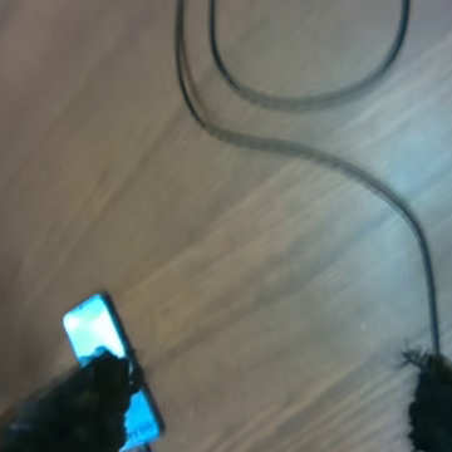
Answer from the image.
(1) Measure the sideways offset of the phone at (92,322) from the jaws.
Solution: Left: 199mm.
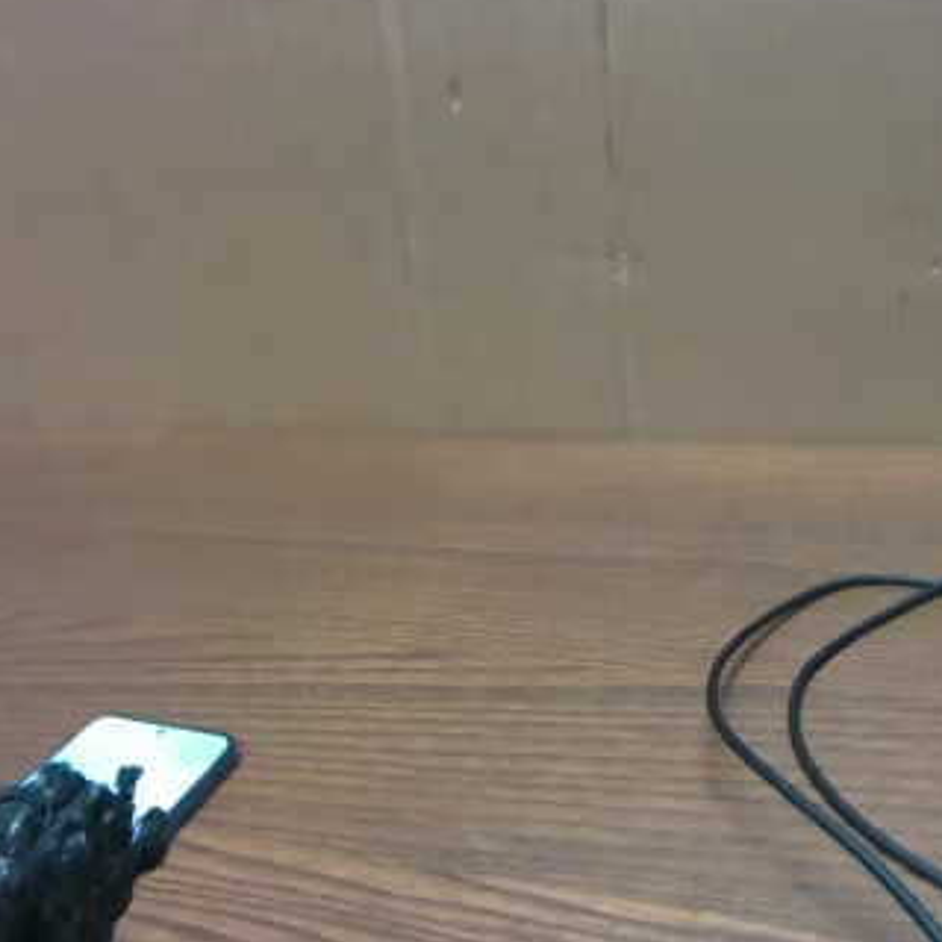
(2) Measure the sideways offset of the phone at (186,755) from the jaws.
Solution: Left: 163mm.
